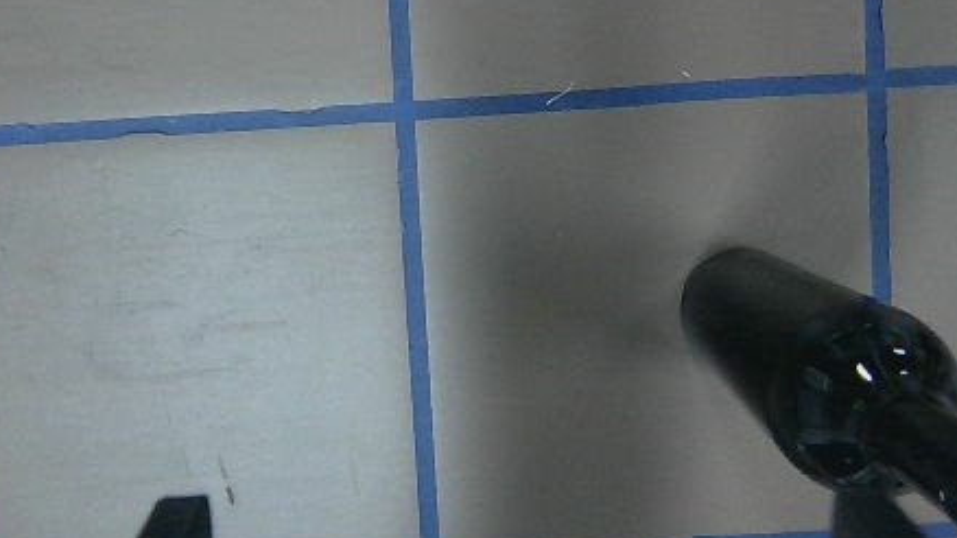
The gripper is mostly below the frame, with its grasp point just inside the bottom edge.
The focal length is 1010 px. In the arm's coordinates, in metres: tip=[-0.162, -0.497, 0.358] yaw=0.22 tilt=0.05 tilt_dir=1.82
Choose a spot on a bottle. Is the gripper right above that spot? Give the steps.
Bottle: at (855, 388)
Where the gripper would land: (462, 226)
Offset right in the picture ≈ 0.131 m
Offset up in the picture ≈ -0.036 m
Picture right, in the arm's axes = (cos(yaw), sin(yaw)) = (cos(0.22), sin(0.22)) = (0.976, 0.218)
Picture up, in the arm's axes = (-sin(yaw), cos(yaw)) = (-0.218, 0.976)
Move = offset right × picture right + offset up × picture up = 0.131 × (0.976, 0.218) + (-0.036) × (-0.218, 0.976) = (0.136, -0.007) m
Goal = tip + move = (-0.162, -0.497) + (0.136, -0.007) = (-0.026, -0.504) m
Distance to move = √(0.136² + (-0.007)²) = 0.136 m
Lined up (within 0.02 m)? 0.136 ≥ 0.02, so no
